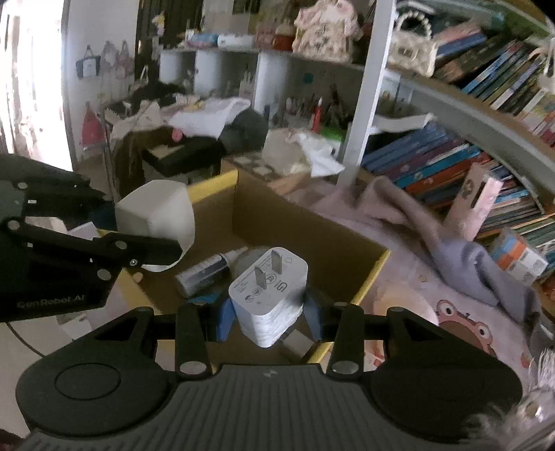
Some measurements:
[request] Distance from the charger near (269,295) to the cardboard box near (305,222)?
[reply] I get 22.0 cm.
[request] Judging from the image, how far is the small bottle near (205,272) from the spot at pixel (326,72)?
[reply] Just about 86.4 cm.
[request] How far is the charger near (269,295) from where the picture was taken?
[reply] That's 12.0 cm.
